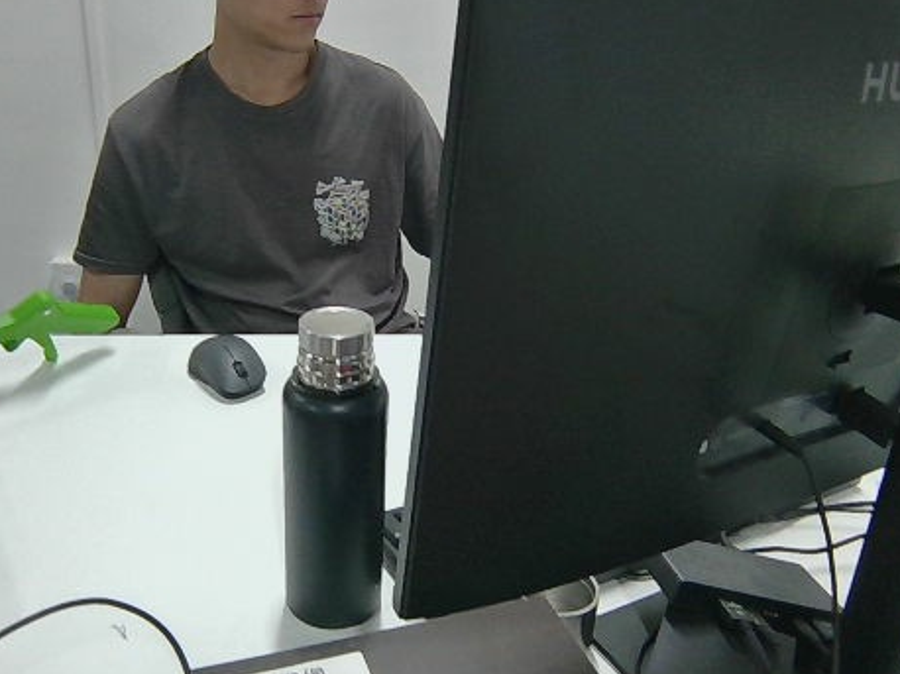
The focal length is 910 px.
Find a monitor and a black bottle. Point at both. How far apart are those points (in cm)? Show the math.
Monitor: pixel (694, 154), depth: about 39.3 cm
Black bottle: pixel (337, 393), depth: about 57.7 cm
Difference across the image: about 19.9 cm
Depth difference = 57.7 - 39.3 = 18.4 cm
Distance = sqrt(difference across the image^2 + depth difference^2) = sqrt(19.9^2 + 18.4^2) = 27.1 cm
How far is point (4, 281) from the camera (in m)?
2.264
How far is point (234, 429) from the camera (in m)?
0.884
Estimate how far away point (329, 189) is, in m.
1.278
